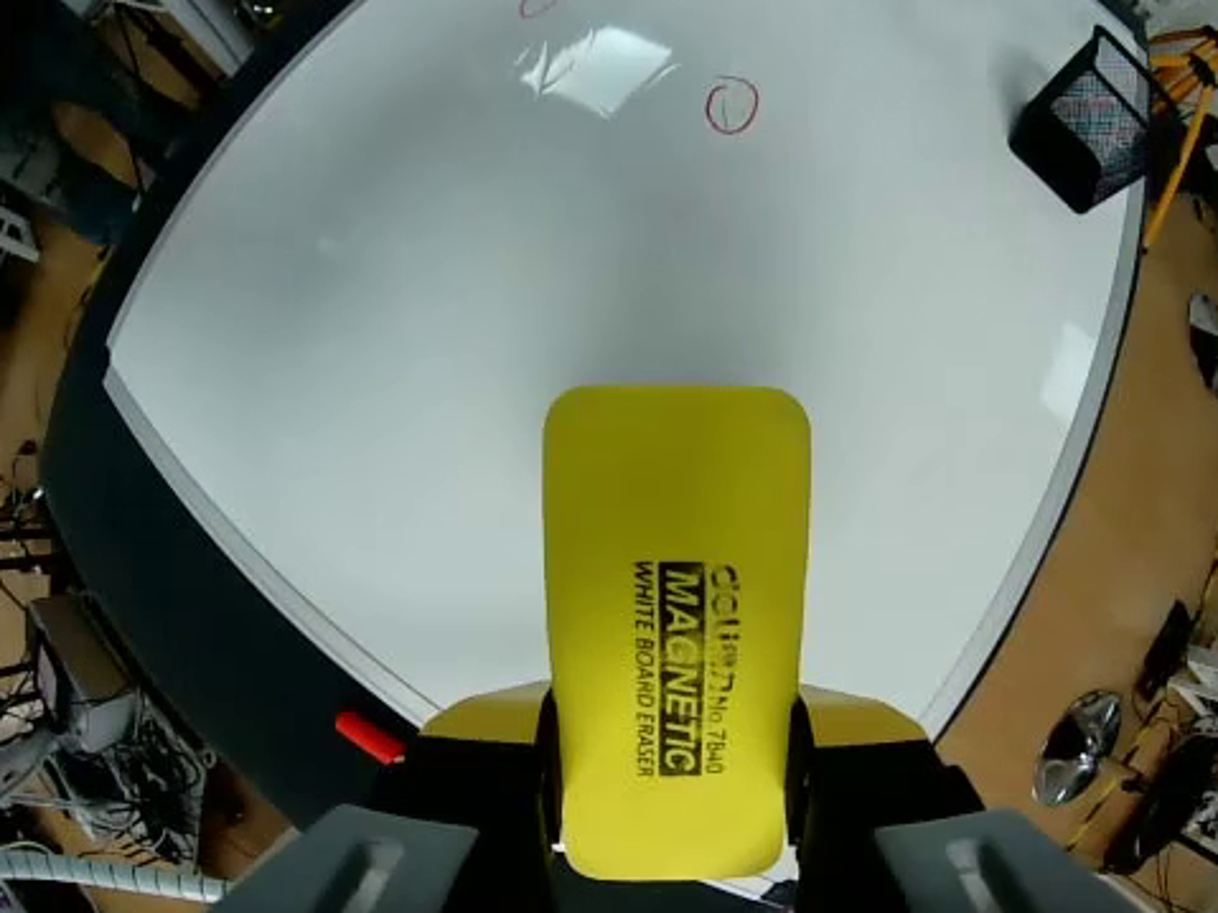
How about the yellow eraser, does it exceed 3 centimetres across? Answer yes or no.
yes
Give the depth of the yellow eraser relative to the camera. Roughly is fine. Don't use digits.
ten centimetres
